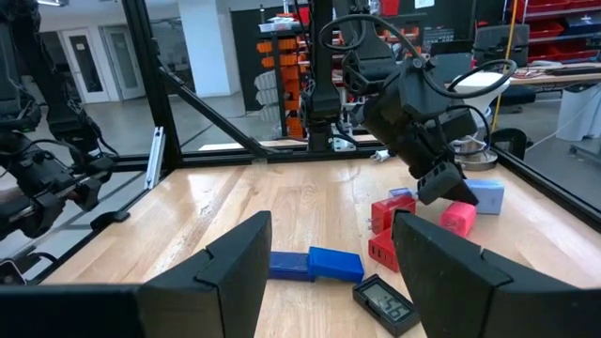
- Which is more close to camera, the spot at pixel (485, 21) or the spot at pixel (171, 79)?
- The spot at pixel (171, 79).
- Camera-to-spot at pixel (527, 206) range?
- 1.5 feet.
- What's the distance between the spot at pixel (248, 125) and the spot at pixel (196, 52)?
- 7.7 feet.
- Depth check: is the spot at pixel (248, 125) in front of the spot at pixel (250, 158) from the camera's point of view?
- No.
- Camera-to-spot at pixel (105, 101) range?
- 17.1 feet.
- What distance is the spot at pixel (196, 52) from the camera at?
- 16.2 feet.
